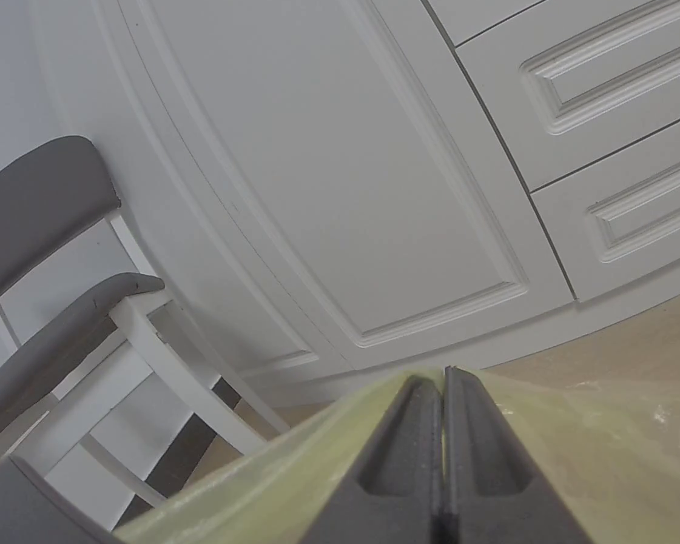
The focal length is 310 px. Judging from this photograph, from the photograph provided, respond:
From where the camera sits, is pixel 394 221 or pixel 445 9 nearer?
pixel 445 9

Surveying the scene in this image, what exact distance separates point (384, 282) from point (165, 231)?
0.44 m

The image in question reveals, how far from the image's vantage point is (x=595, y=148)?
0.784 ft

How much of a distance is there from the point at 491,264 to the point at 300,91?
12.70 inches

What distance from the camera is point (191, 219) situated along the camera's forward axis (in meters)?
0.55

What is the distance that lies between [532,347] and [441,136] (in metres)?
0.36

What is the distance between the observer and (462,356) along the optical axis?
0.49 metres

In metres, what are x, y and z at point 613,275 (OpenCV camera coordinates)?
(0.344, 0.019, 0.306)

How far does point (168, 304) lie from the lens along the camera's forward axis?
2.031ft

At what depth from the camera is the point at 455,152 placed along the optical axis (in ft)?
1.02

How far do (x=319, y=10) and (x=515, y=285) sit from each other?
42.3 cm

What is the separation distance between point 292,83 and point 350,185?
0.15m

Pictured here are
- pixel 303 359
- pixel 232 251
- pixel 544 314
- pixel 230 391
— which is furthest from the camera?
pixel 230 391

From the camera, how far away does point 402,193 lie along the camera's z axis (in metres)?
0.37

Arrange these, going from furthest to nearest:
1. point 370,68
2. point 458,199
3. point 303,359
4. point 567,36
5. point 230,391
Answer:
point 230,391 > point 303,359 > point 458,199 > point 370,68 > point 567,36

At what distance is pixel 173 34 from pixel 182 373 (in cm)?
44.3

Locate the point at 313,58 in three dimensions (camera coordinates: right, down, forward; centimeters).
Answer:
(-4.3, -24.0, 31.8)

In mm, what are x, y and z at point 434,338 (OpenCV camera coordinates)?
(143, 108, 479)

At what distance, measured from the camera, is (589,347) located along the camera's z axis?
0.37 meters

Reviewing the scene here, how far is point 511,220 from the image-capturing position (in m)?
0.33

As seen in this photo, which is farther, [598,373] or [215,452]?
[215,452]

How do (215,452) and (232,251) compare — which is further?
(215,452)

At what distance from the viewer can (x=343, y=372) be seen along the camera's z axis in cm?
62.1
